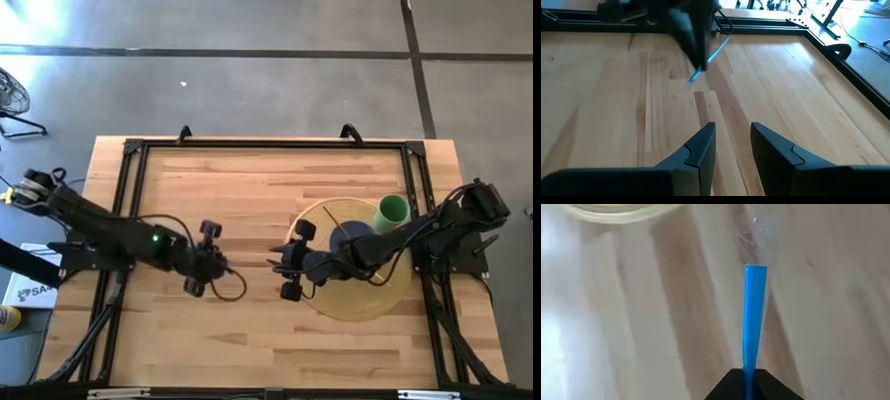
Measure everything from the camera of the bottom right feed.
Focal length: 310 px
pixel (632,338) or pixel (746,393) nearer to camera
pixel (746,393)

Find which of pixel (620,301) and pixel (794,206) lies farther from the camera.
pixel (620,301)

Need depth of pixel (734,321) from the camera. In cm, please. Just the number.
25.7

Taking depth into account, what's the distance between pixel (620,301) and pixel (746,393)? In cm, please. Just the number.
24.4

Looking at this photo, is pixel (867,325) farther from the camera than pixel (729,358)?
no

